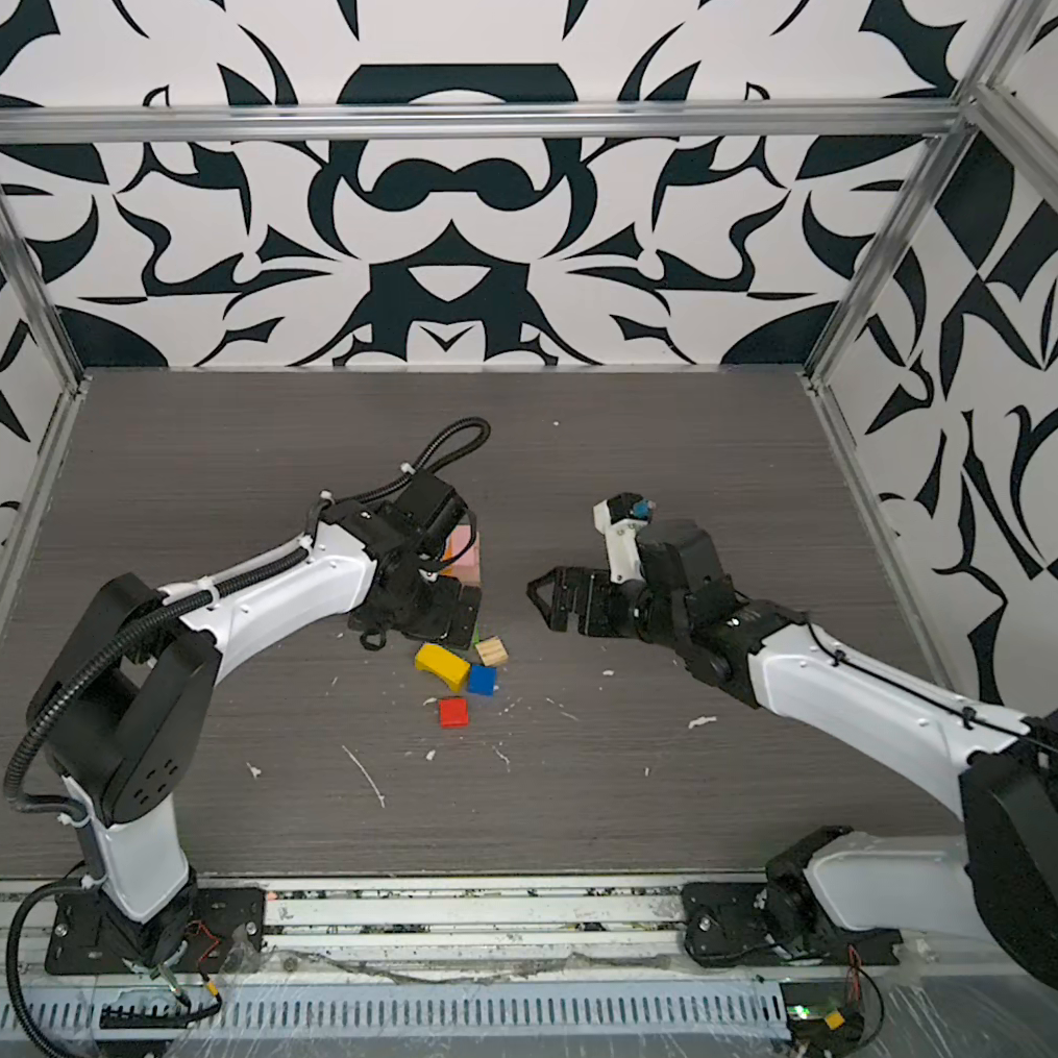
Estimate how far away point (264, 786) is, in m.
0.848
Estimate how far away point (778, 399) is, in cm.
124.5
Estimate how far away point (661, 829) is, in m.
0.817
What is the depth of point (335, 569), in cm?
60.0
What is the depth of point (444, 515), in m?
0.742
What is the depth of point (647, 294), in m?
1.185
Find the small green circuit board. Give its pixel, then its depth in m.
(826, 1020), 0.714 m
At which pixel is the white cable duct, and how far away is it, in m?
(628, 1010), 0.715 m
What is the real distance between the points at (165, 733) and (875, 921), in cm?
54.4
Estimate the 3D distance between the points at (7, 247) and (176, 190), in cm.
25.3
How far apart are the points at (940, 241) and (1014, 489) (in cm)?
33.7
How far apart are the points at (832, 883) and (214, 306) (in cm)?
101.5
